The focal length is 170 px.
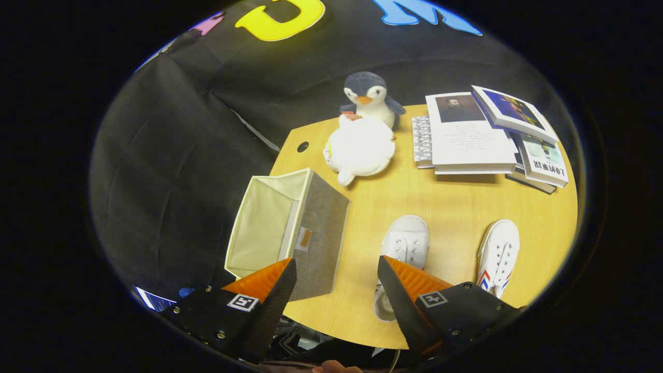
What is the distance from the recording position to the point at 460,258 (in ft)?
0.785

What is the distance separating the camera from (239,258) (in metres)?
0.319

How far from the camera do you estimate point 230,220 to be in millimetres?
907

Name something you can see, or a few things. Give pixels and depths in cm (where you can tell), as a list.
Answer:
- wooden table (445, 207): 30.4 cm
- striped shoe (498, 256)
- white plush (360, 147): 35.8 cm
- storage box (290, 233)
- plush penguin (369, 96): 32.3 cm

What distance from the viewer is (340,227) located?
0.372 meters

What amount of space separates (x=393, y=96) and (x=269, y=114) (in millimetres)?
644

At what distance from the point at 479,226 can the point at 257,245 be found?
506 millimetres

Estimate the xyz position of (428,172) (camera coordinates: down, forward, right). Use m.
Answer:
(-0.057, 0.360, 0.217)

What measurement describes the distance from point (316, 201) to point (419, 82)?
54.6cm

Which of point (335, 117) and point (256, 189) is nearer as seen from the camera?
point (256, 189)

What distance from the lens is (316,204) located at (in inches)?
11.38

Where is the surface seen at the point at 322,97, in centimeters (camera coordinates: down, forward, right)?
(-46.0, 60.2, -6.0)

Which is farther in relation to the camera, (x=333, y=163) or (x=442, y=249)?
(x=333, y=163)

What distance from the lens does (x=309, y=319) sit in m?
0.312

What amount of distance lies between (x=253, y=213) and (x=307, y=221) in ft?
0.621

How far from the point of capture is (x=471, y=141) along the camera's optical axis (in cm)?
23.5

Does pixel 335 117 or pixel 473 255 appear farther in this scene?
pixel 335 117

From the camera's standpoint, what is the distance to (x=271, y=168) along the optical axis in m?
1.123
